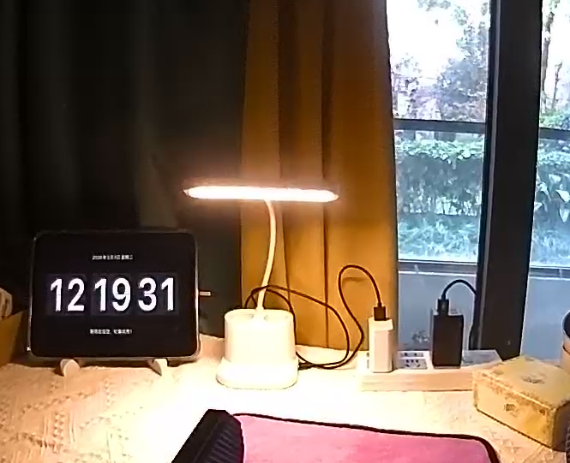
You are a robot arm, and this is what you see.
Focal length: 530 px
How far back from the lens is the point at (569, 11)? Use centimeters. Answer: I'd estimate 193.7 centimeters.
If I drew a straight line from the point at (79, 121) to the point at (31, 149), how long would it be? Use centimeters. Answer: It's about 10.2 centimeters.
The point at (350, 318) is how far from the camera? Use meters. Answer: Its depth is about 0.713 meters.
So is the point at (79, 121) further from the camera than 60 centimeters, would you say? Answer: Yep.
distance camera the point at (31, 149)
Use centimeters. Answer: I'd say 77.8 centimeters.
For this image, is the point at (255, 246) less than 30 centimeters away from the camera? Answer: Nope.
